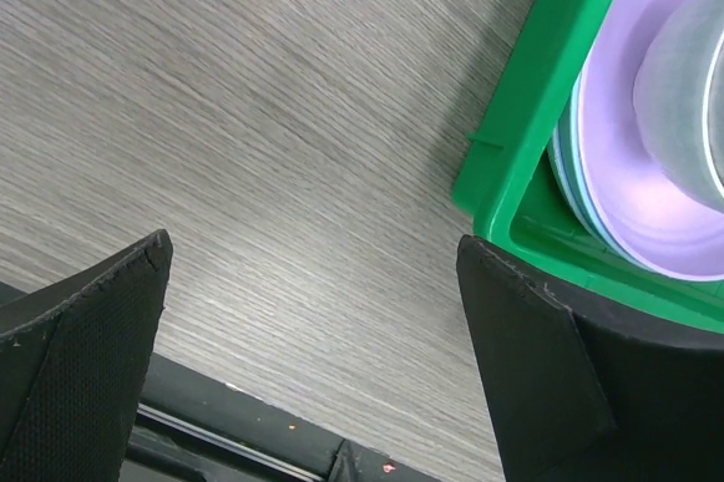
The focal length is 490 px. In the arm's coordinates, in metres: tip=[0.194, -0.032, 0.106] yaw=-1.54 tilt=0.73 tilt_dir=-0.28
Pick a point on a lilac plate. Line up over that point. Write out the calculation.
Lilac plate: pixel (671, 233)
Spot straight below the gripper: (268, 188)
Offset right in the image ~ 0.221 m
Offset up in the image ~ -0.030 m
Image right, in the arm's axes = (cos(yaw), sin(yaw)) = (cos(-1.54), sin(-1.54)) = (0.031, -1.000)
Image up, in the arm's axes = (-sin(yaw), cos(yaw)) = (1.000, 0.031)
Move = offset right * image right + offset up * image up = 0.221 * (0.031, -1.000) + (-0.030) * (1.000, 0.031) = (-0.023, -0.222) m
Goal = tip + move = (0.194, -0.032) + (-0.023, -0.222) = (0.171, -0.254) m
Distance to move = sqrt((-0.023)**2 + (-0.222)**2) = 0.223 m
Already lined up (within 0.02 m)? 0.223 >= 0.02, so no
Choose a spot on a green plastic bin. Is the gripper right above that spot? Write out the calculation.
Green plastic bin: pixel (510, 194)
Spot straight below the gripper: (268, 188)
Offset right in the image ~ 0.091 m
Offset up in the image ~ 0.005 m
Image right, in the arm's axes = (cos(yaw), sin(yaw)) = (cos(-1.54), sin(-1.54)) = (0.031, -1.000)
Image up, in the arm's axes = (-sin(yaw), cos(yaw)) = (1.000, 0.031)
Move = offset right * image right + offset up * image up = 0.091 * (0.031, -1.000) + 0.005 * (1.000, 0.031) = (0.008, -0.091) m
Goal = tip + move = (0.194, -0.032) + (0.008, -0.091) = (0.202, -0.123) m
Distance to move = sqrt(0.008**2 + (-0.091)**2) = 0.091 m
Lined up (within 0.02 m)? 0.091 >= 0.02, so no
